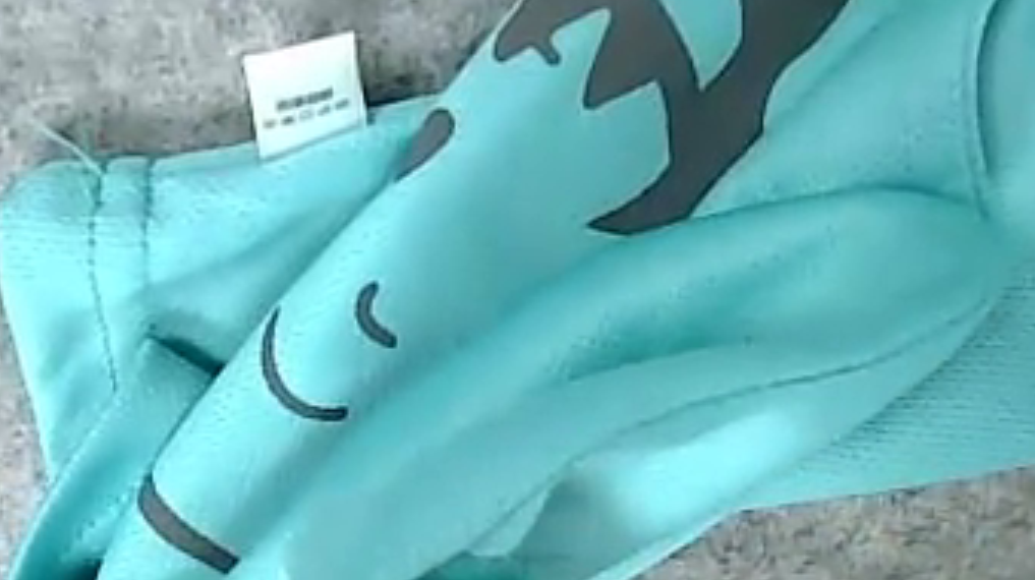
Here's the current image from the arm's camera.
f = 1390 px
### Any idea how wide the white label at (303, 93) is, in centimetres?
roughly 1.5 centimetres

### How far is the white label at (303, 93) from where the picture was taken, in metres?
roughly 0.181 metres

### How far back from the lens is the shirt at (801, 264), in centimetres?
roughly 16.8 centimetres

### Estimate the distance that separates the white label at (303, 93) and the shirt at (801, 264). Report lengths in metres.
roughly 0.066 metres

